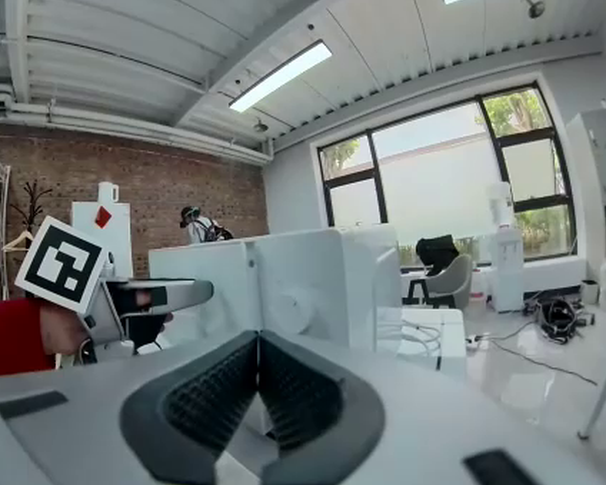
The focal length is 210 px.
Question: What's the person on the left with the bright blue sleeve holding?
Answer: The sleeve is red, not blue; they're holding a gripper with a marker on it.

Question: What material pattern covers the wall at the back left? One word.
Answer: Brick

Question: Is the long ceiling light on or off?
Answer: On

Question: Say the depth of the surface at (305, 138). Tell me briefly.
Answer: Depth: 3.33 metres.

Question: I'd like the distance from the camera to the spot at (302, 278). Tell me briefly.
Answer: Approximately 0.20 metres.

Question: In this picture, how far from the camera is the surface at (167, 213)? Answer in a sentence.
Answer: I'd estimate 2.45 metres.

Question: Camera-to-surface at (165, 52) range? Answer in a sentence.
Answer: It's roughly 1.30 metres from the lens.

